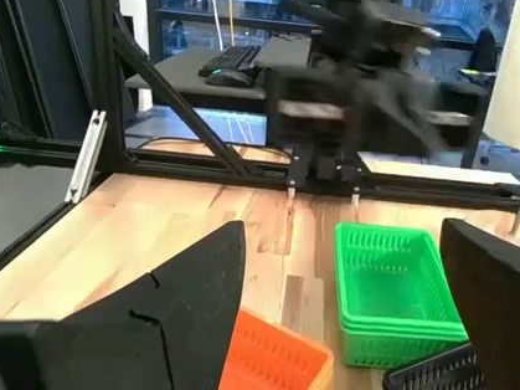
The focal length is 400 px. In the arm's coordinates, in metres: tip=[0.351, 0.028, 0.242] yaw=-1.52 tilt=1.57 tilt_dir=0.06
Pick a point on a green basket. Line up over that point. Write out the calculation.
Green basket: pixel (402, 326)
Where the gripper would land: below the image
Error right in the image ≈ 0.085 m
Error up in the image ≈ 0.171 m
Image right, in the arm's axes = (cos(yaw), sin(yaw)) = (cos(-1.52), sin(-1.52)) = (0.051, -0.999)
Image up, in the arm's axes = (-sin(yaw), cos(yaw)) = (0.999, 0.051)
Move = error right × image right + error up × image up = 0.085 × (0.051, -0.999) + 0.171 × (0.999, 0.051) = (0.175, -0.076) m
Goal = tip + move = (0.351, 0.028) + (0.175, -0.076) = (0.526, -0.048) m
Distance to move = √(0.175² + (-0.076)²) = 0.191 m
Already lined up (within 0.02 m)? 0.191 ≥ 0.02, so no
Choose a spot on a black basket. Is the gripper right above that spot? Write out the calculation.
Black basket: pixel (443, 371)
Where the gripper would land: below the image
Error right in the image ≈ 0.117 m
Error up in the image ≈ 0.145 m
Image right, in the arm's axes = (cos(yaw), sin(yaw)) = (cos(-1.52), sin(-1.52)) = (0.051, -0.999)
Image up, in the arm's axes = (-sin(yaw), cos(yaw)) = (0.999, 0.051)
Move = error right × image right + error up × image up = 0.117 × (0.051, -0.999) + 0.145 × (0.999, 0.051) = (0.151, -0.109) m
Goal = tip + move = (0.351, 0.028) + (0.151, -0.109) = (0.502, -0.081) m
Distance to move = √(0.151² + (-0.109)²) = 0.186 m
Lined up (within 0.02 m)? 0.186 ≥ 0.02, so no
